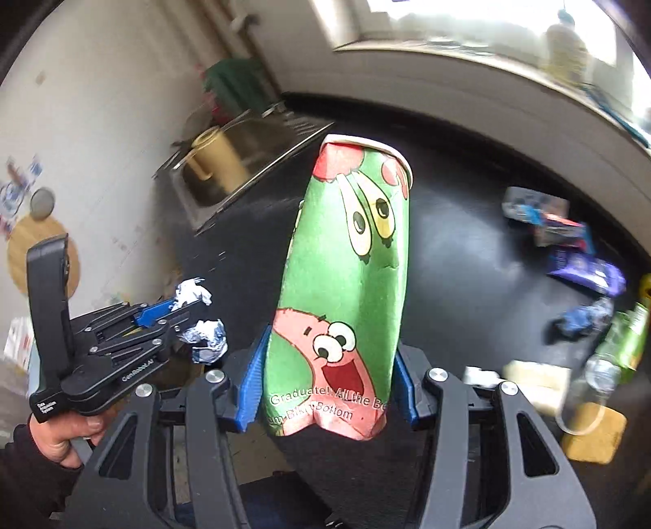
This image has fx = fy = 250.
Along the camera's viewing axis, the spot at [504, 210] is 273 millimeters out.
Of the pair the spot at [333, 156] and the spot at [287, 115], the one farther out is the spot at [287, 115].
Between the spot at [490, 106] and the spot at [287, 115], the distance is 512 millimeters.
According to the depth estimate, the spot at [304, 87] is 573 millimeters from the camera.
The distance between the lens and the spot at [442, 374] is 74 millimeters.
